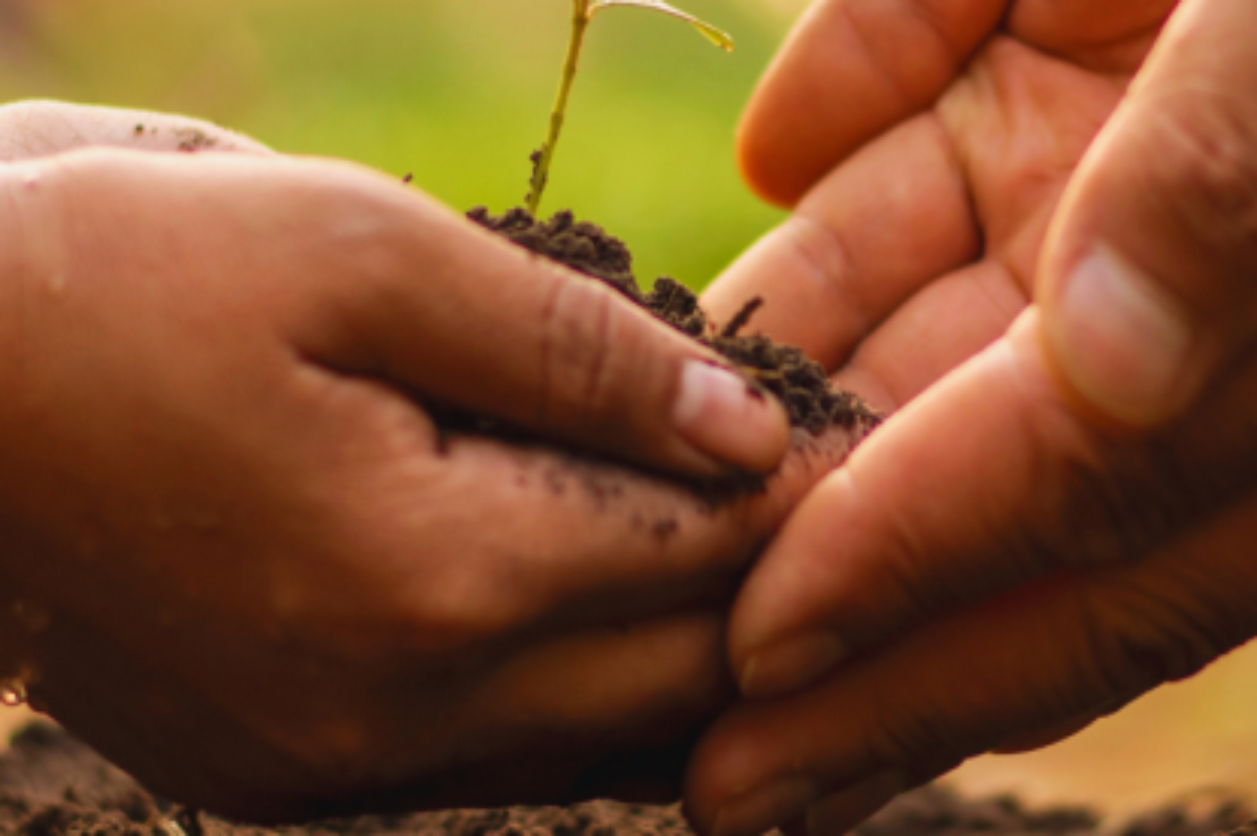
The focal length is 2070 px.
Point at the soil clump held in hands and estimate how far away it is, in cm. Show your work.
Location: (689, 319)
Edges: (480, 207), (873, 425)
Size in pixels = √((873 − 480)² + (425 − 207)²) = 449 px
Real size ≈ 5.7 cm
Depth = focal length × real size / size in pixels = 2070 × 5.7 / 449 = 26.3 cm
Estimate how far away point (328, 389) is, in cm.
21.0
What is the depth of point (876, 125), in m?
0.360
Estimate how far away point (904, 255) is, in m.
0.345
